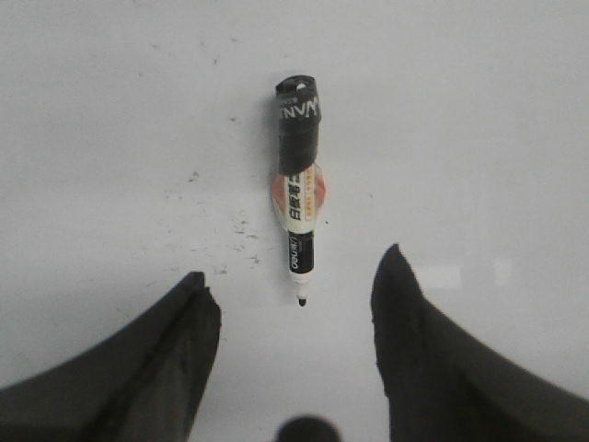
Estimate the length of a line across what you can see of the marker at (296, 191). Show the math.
True size ≈ 2.8 cm
Edges: (272, 191), (323, 191)
Size in pixels = 323 − 272 = 51 px
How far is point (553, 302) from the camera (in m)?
0.309
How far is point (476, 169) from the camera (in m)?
0.259
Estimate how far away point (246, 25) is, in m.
0.216
